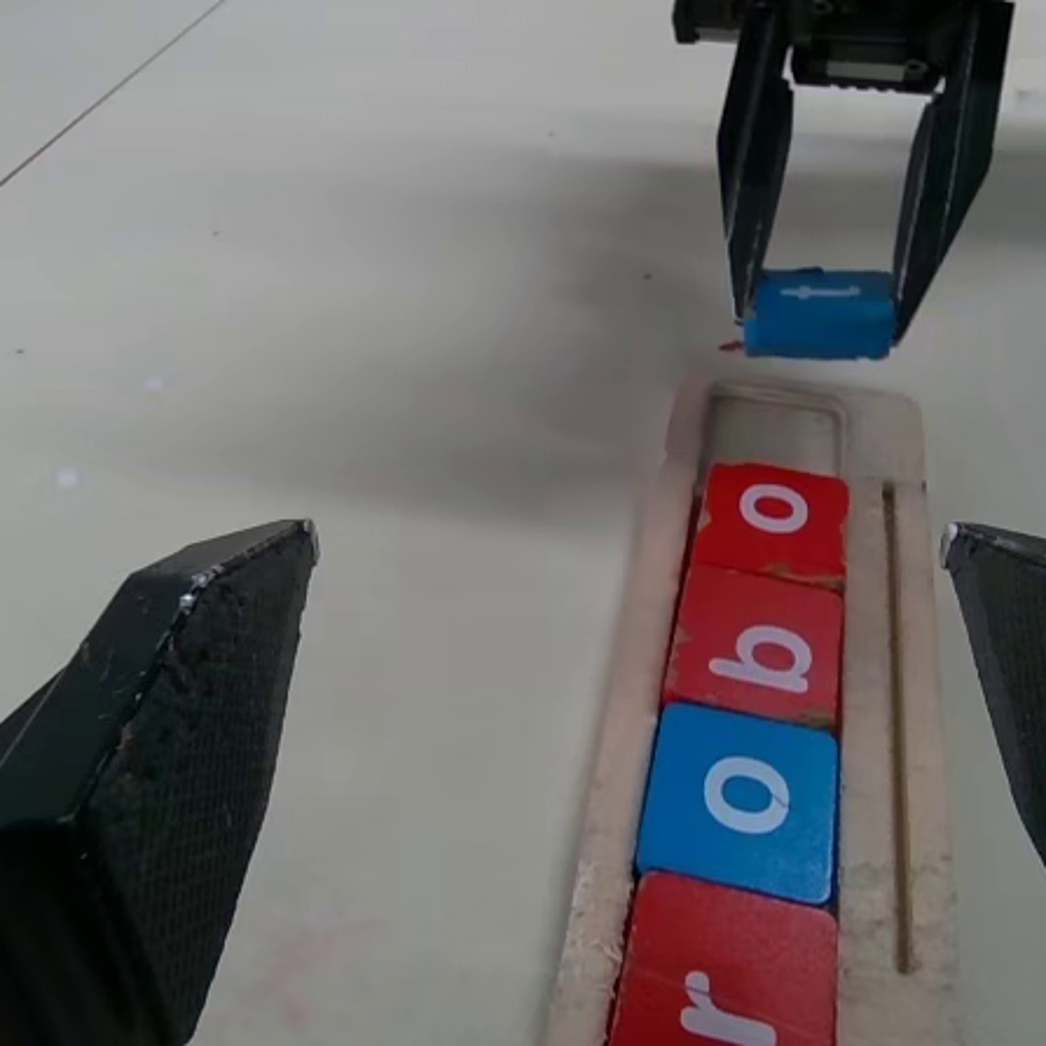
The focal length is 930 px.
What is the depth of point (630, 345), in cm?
24.6
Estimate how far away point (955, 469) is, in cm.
21.0
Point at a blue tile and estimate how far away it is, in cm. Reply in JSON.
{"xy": [742, 794], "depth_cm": 14.8}
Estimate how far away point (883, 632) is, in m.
0.174
